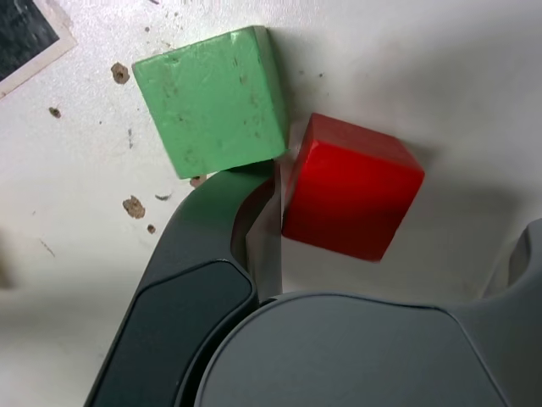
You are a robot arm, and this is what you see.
the green cube at 212,102 → pixel 118,41 length:
7 centimeters.
pixel 29,174 depth:
17 centimeters.
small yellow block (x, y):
Not visible.
